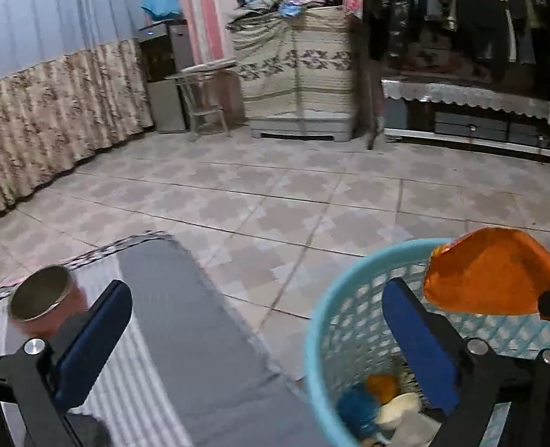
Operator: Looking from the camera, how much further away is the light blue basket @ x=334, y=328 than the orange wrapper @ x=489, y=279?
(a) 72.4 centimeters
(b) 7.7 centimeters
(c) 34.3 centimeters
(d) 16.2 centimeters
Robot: b
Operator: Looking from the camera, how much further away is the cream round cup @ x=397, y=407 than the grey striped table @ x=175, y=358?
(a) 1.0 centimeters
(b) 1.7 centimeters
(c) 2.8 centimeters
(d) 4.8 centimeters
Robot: d
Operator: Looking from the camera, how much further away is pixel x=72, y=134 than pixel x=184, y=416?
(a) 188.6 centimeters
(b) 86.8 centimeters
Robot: a
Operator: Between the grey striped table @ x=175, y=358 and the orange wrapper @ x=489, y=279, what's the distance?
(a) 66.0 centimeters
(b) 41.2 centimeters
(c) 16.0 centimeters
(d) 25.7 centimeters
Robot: d
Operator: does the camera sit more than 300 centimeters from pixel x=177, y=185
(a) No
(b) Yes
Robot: a
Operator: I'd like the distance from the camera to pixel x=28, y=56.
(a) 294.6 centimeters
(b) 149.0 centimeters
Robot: b
